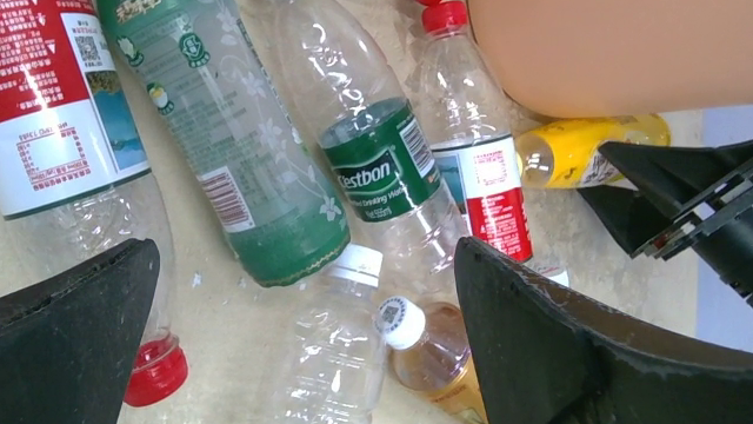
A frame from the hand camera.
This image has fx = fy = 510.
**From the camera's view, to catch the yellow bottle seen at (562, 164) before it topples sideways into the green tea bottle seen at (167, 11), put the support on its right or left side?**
Left.

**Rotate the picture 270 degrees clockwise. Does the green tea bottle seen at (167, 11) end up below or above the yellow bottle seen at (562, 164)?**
Below.

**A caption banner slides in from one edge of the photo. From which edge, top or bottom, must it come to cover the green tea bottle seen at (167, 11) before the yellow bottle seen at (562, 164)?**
Top.

